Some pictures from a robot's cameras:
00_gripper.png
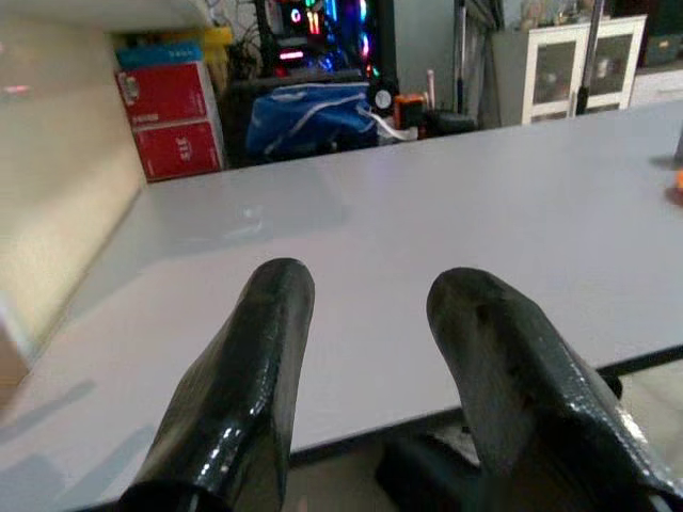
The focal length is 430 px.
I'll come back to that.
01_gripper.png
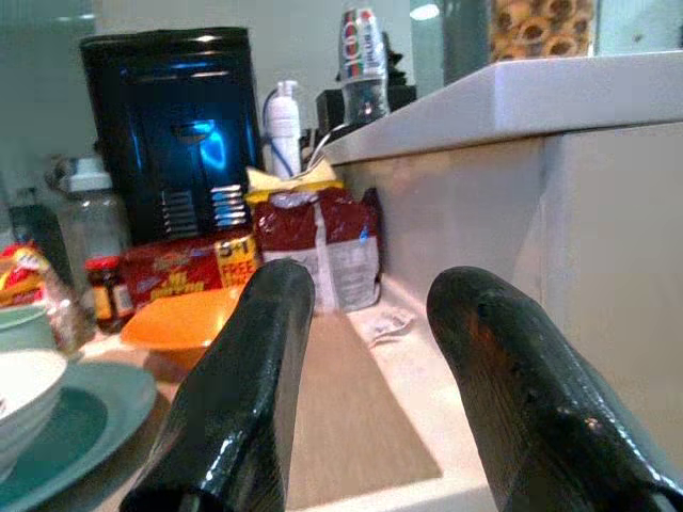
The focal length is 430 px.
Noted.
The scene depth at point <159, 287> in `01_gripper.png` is 52.8 centimeters.
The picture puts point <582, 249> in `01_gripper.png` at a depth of 21.6 centimeters.
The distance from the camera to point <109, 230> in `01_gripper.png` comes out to 55.7 centimeters.
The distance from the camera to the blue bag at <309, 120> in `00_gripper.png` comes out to 90.7 centimeters.
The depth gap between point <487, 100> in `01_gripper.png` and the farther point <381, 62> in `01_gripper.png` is 43.0 centimeters.
